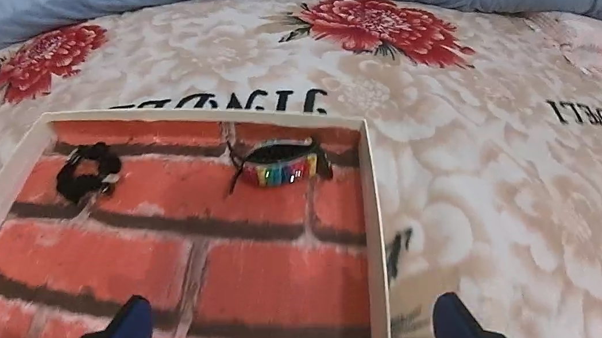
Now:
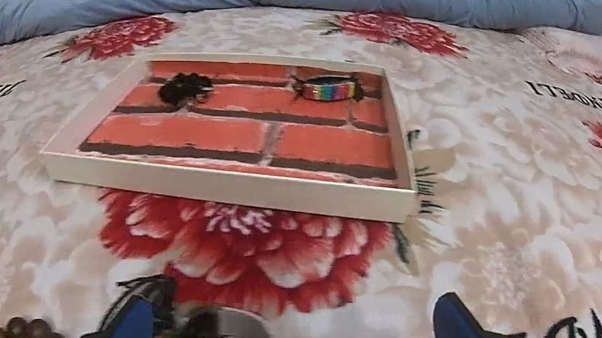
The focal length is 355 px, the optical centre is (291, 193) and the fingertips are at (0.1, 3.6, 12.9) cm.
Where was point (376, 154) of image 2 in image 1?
[344, 299]
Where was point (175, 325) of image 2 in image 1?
out of view
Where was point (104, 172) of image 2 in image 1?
out of view
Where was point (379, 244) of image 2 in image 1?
out of view
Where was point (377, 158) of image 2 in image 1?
[346, 306]
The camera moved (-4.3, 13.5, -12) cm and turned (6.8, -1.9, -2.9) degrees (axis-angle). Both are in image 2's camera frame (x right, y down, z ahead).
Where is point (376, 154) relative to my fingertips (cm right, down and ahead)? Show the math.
Same point in image 1: (344, 299)
Lens distortion: small
Without the rotation = (344, 299) rotated by (-6.8, 1.9, 2.9) degrees = (352, 351)
Disparity in y = 351 - 154 = 197 px
Pixels from centre = 351 - 193 = 158 px
Depth = (focal length * move down - pixels from centre * move ahead) / disparity = (355 * 13.5 - 158 * (-12)) / 197 = (4792.5 - (-1896)) / 197 = 6688.5 / 197 = 34.0 cm
Right of the camera ~ 8.4 cm
Down from the camera ~ -3.8 cm
Offset = (right, down, depth) - fingertips = (8.4, -3.8, 34.0) - (0.1, 3.6, 12.9) = (8.3, -7.4, 21.1) cm
Is that point where the fingertips would close? no
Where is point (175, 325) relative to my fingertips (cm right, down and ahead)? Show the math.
Same point in image 1: out of view, so can't triangulate
Depth ~ 16.7 cm
Right of the camera ~ -6.0 cm
Down from the camera ~ 6.8 cm
Offset = (right, down, depth) - fingertips = (-6.0, 6.8, 16.7) - (0.1, 3.6, 12.9) = (-6.1, 3.2, 3.8) cm
Is that point where the fingertips would close? no
